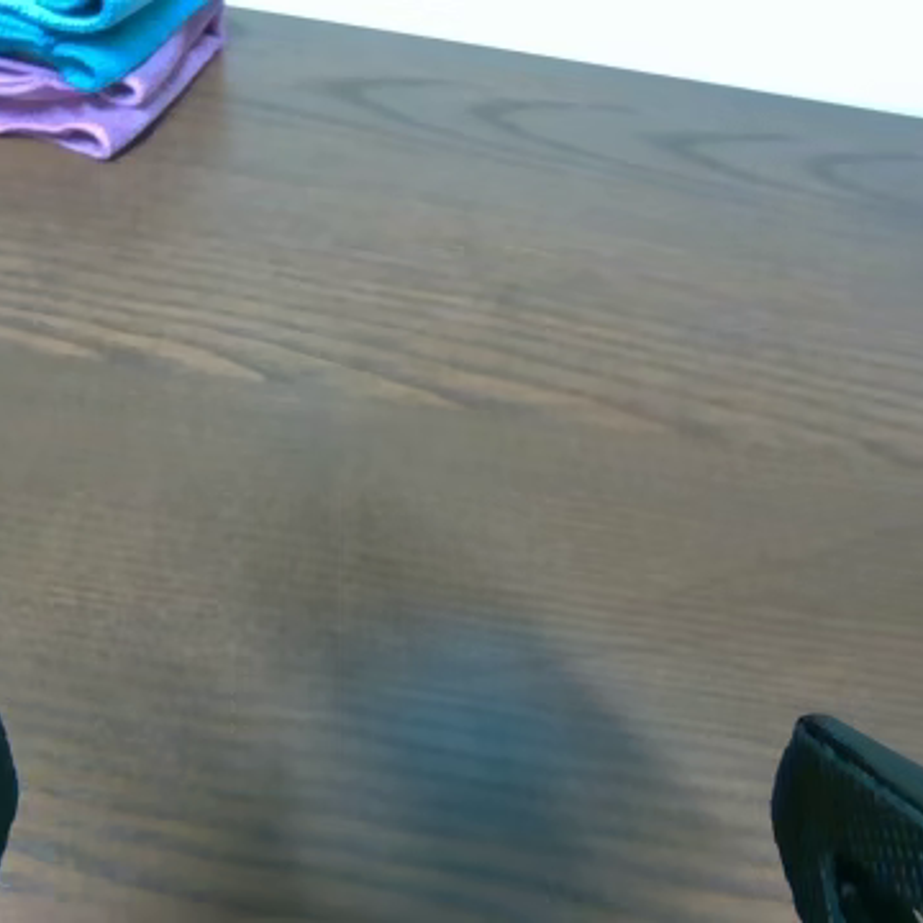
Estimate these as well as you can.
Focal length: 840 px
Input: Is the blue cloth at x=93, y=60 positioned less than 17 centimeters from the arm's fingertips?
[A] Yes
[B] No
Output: B
